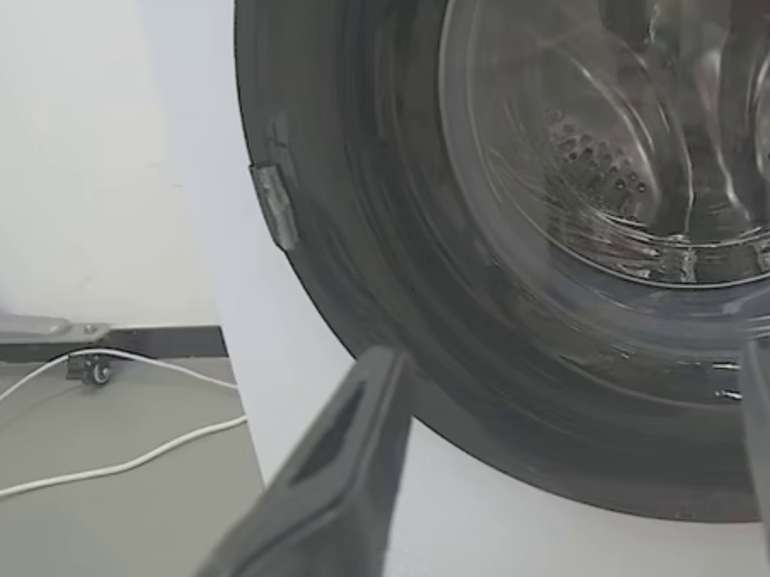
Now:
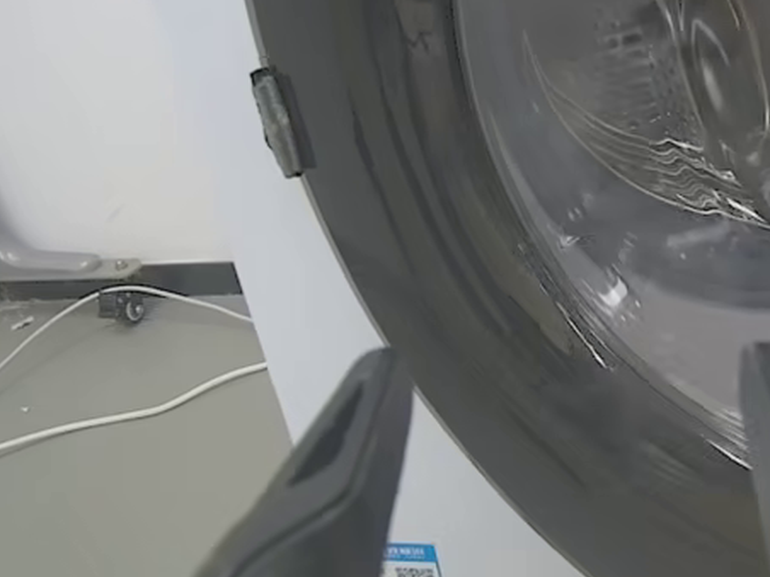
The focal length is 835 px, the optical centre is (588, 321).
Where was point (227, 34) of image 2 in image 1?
[224, 130]
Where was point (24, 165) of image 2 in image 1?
[1, 233]
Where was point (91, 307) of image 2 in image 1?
[59, 369]
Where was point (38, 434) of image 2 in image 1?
[6, 490]
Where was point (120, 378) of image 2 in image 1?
[87, 437]
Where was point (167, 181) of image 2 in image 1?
[140, 248]
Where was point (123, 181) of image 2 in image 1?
[97, 248]
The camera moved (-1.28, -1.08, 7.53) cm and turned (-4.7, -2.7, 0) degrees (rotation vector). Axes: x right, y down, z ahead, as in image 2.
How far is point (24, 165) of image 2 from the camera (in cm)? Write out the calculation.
Match in image 1: (1, 233)
Lens distortion: too large to triangulate
Depth by eye ≈ 110.7 cm
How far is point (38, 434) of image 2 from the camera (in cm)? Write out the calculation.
Match in image 1: (6, 490)
Lens distortion: too large to triangulate
Depth by eye ≈ 95.6 cm
